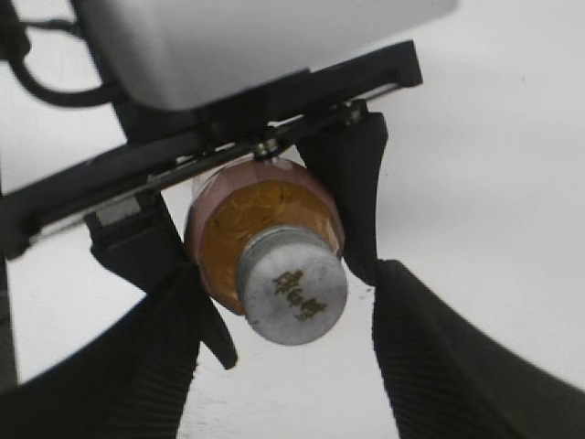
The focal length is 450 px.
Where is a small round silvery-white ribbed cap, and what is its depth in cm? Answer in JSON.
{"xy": [291, 283], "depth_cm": 11.5}
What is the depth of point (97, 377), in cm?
7.0
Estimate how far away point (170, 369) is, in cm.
9.2
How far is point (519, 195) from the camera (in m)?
0.365
